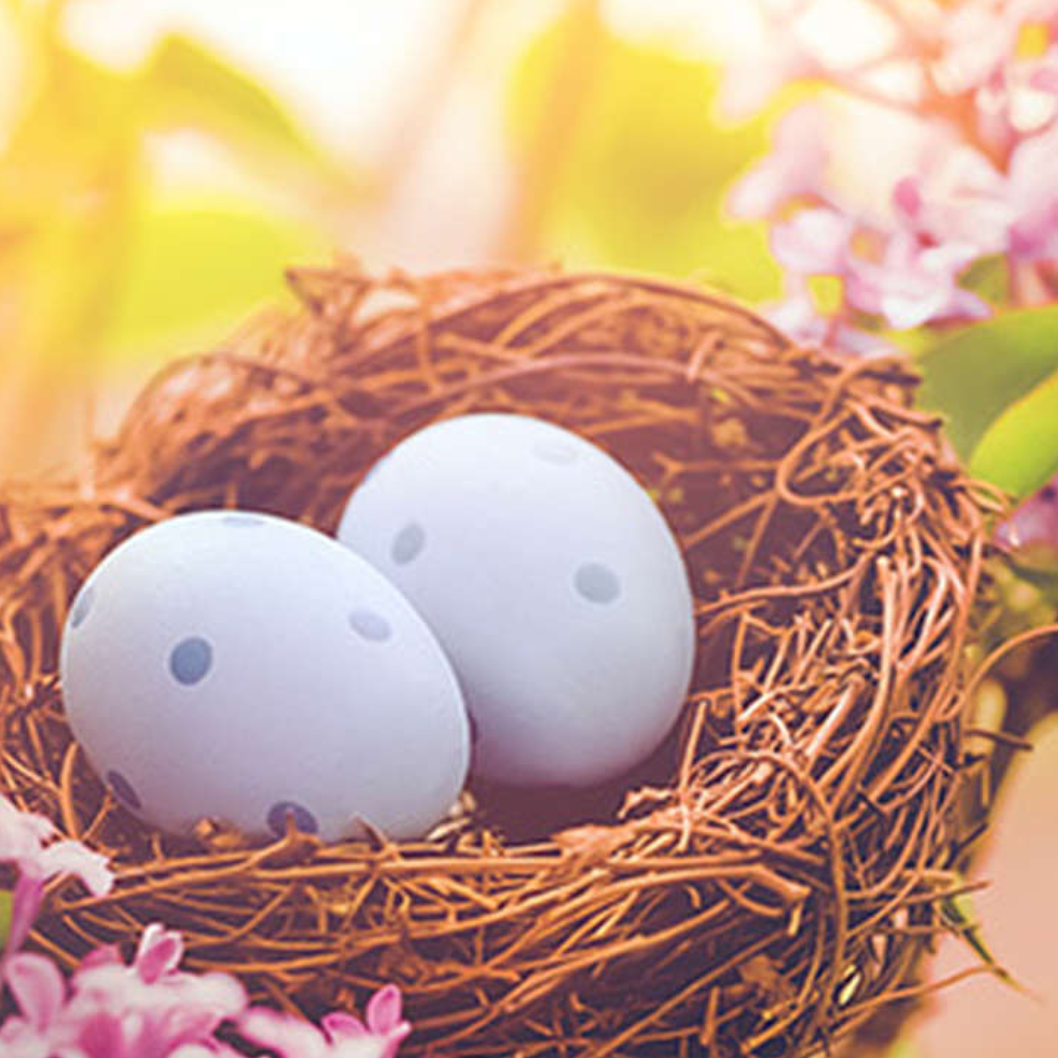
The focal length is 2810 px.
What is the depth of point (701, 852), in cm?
25.4
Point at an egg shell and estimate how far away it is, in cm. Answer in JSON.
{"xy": [261, 682], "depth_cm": 27.6}
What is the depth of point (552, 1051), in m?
0.246
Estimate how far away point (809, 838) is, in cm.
25.3
